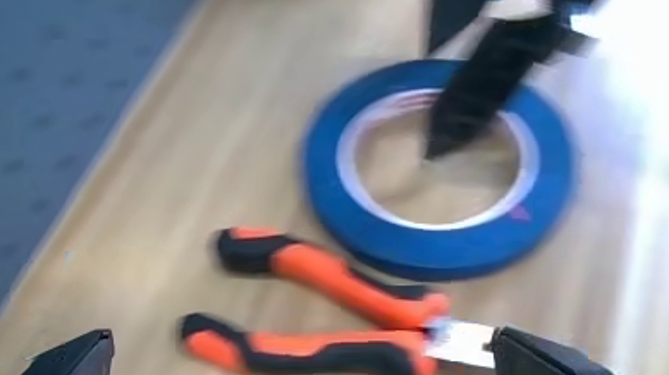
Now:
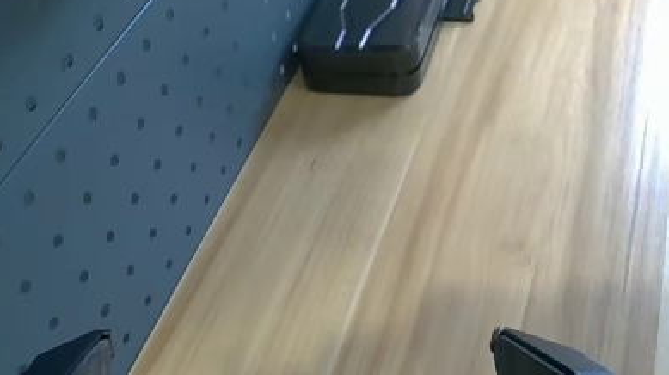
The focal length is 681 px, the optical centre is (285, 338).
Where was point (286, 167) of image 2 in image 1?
[237, 25]
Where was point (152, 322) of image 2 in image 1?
[75, 192]
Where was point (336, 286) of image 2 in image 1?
[285, 162]
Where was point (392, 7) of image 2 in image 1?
out of view
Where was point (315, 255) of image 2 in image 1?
[264, 126]
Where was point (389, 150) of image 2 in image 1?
[354, 12]
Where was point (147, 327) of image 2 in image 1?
[69, 198]
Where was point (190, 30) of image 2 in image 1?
out of view
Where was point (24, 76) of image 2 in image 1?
out of view
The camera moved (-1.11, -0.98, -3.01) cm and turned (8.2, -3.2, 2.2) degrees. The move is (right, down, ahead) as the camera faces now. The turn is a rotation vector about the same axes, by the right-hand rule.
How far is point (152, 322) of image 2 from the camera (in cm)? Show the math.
In image 1: (75, 192)
Lens distortion: small
Without the rotation = (75, 192) rotated by (-8.2, 3.2, -2.2) degrees = (116, 300)
Shift in x = 116 - 152 = -36 px
Pixels from centre = 116 - 285 = -169 px
Depth = (focal length * move right - pixels from centre * move ahead) / shift = (681 * (-1.11) - (-169) * (-3.01)) / (-36) = (-755.91 - 508.69) / (-36) = -1264.6 / (-36) = 35.1 cm
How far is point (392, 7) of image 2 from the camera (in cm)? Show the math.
In image 1: out of view, so can't triangulate
Depth ~ 44.6 cm
